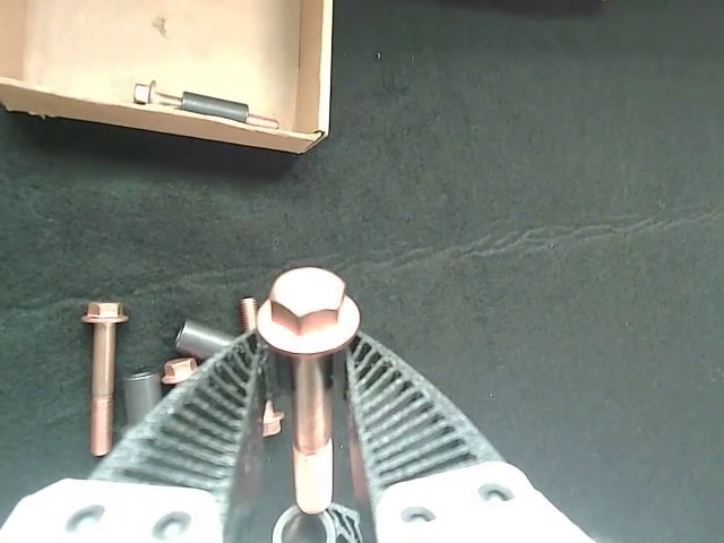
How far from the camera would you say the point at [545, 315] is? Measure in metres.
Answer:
0.343
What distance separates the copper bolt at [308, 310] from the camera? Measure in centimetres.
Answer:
11.2
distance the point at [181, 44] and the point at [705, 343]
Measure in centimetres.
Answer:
41.7
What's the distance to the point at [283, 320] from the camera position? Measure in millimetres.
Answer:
115
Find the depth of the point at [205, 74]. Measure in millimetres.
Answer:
268
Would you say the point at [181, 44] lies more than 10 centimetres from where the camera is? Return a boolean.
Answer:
True
